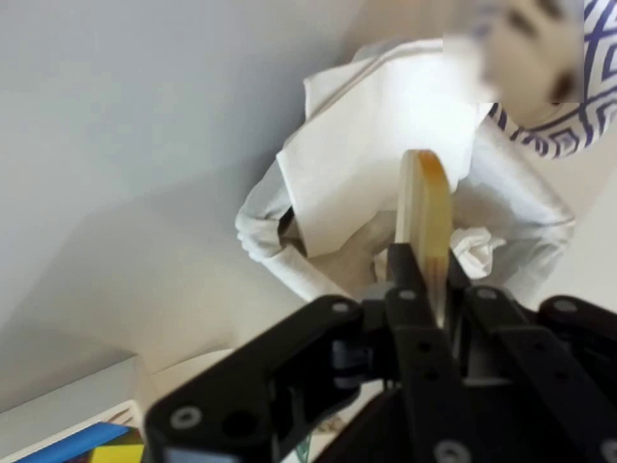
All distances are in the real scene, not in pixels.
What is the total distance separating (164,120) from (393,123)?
143 millimetres

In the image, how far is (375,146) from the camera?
0.885 ft

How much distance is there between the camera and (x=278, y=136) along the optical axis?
1.055 feet

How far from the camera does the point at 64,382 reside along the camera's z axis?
0.301 metres

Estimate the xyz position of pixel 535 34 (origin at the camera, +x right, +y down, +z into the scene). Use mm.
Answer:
(177, -154, 362)

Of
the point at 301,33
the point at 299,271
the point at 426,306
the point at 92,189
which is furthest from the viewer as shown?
the point at 301,33

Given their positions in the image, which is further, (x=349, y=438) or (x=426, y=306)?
(x=426, y=306)

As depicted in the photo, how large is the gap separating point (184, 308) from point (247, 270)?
0.159ft

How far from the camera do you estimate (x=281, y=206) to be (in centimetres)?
23.8

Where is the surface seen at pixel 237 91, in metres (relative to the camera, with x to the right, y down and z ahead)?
(-0.046, -0.091, 0.310)

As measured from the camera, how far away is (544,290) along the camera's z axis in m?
0.413

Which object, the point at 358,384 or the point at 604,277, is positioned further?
the point at 604,277

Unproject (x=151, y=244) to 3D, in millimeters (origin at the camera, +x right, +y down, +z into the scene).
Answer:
(-100, 8, 306)

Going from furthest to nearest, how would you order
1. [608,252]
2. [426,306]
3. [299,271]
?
[608,252], [299,271], [426,306]

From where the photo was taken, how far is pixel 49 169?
11.16 inches

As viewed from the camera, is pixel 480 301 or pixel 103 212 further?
pixel 103 212

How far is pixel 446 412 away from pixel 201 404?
44 millimetres

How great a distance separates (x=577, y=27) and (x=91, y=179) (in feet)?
1.256

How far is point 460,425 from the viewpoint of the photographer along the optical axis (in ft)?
0.238

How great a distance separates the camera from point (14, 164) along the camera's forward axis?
0.278 m

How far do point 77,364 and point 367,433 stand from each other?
0.893 ft

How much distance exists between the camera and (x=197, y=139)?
306 millimetres

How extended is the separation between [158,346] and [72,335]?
0.051 metres
